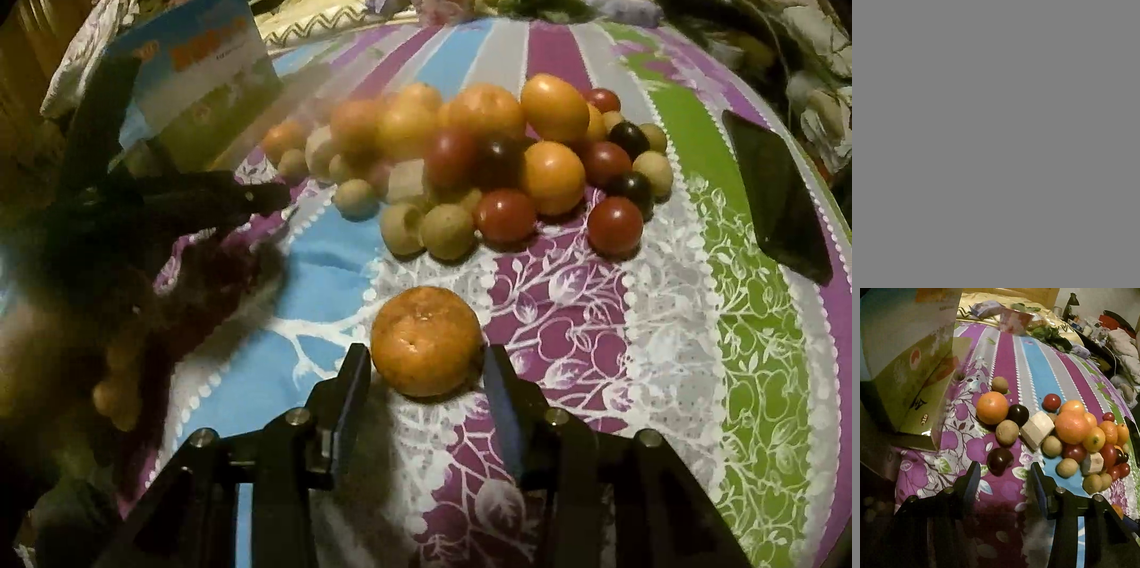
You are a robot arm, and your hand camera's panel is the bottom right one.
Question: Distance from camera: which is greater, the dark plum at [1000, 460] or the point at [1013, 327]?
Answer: the point at [1013, 327]

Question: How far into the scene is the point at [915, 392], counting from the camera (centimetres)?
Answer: 10.4 cm

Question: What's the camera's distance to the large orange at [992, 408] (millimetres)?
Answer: 130 mm

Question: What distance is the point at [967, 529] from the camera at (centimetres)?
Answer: 8.6 cm

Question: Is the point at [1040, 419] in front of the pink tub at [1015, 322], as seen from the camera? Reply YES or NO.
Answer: YES

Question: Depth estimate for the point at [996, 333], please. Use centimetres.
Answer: 35.9 cm

